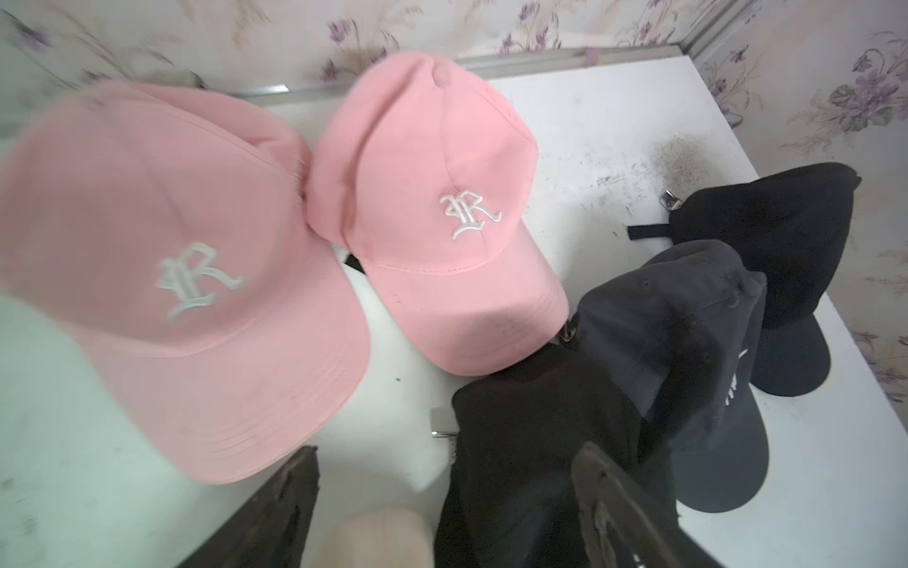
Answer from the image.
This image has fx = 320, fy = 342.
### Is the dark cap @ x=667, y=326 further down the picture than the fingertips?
No

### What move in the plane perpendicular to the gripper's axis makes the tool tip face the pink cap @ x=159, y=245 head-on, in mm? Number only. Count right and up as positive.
(-182, 16)

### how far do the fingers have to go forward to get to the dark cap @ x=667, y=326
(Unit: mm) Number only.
140

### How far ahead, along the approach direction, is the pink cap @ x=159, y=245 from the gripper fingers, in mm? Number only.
126

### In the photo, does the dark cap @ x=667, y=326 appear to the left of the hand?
No

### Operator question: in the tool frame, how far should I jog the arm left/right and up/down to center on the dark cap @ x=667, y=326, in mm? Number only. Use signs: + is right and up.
(168, -52)

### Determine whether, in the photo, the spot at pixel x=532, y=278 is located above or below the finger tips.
Above

